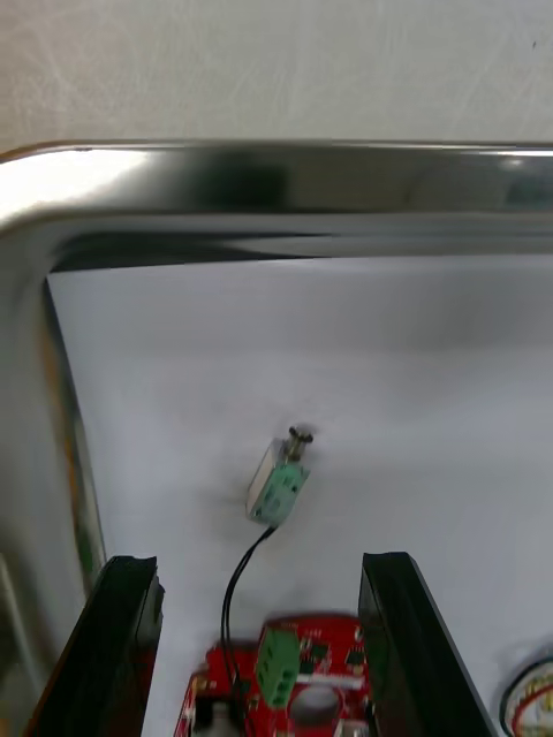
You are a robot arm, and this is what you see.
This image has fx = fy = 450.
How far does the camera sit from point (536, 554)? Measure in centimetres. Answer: Around 15.0 centimetres.
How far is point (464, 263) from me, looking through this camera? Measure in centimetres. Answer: The camera is 11.4 centimetres from point (464, 263).
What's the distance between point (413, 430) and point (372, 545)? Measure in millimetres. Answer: They're about 42 millimetres apart.
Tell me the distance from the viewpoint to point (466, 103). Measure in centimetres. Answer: That's 10.4 centimetres.
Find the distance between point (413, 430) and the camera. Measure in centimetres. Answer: Roughly 13.0 centimetres.
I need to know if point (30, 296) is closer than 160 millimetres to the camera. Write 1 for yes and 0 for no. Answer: 1
